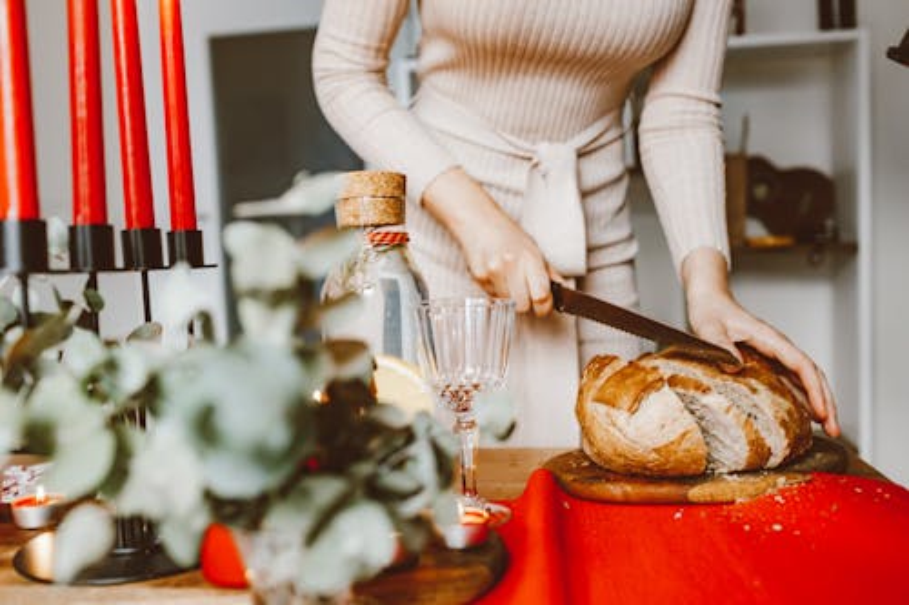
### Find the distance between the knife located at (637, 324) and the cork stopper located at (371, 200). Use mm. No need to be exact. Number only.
351

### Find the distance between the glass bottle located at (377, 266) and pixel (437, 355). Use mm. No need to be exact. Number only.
98

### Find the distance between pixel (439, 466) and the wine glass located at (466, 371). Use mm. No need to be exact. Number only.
319

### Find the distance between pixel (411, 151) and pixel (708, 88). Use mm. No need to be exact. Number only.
396

